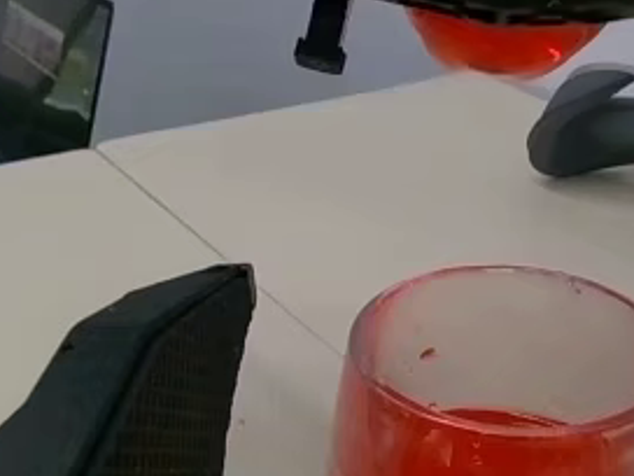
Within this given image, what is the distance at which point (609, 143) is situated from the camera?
647 mm

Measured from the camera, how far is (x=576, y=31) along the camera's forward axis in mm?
234

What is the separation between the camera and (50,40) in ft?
3.180

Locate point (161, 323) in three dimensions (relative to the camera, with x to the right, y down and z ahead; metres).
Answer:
(-0.013, 0.007, 0.080)

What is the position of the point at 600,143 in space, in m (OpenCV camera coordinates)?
(0.206, -0.068, 0.647)

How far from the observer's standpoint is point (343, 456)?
0.576ft

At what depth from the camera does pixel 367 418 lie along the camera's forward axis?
0.167 meters

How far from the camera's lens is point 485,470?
15.4 cm

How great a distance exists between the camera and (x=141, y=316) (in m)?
0.080

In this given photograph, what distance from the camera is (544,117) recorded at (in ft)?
2.101

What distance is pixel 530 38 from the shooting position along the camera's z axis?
0.773 feet

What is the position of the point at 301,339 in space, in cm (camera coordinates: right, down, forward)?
(-0.6, 5.1, 46.7)
